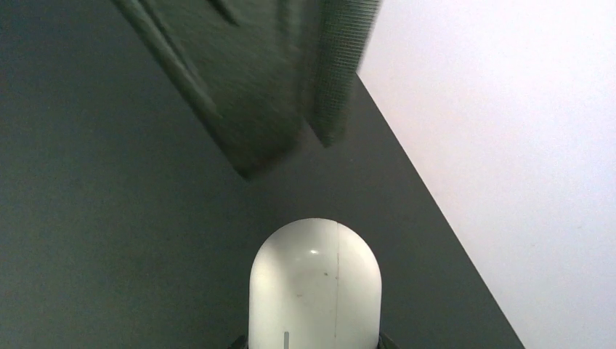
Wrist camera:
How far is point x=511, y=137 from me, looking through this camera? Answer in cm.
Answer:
57 cm
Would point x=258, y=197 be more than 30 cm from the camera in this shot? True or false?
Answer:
true
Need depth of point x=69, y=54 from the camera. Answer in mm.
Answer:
384 mm
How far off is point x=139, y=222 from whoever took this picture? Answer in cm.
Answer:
33 cm
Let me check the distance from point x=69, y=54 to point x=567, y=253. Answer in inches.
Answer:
32 in
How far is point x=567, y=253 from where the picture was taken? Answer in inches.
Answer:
21 in
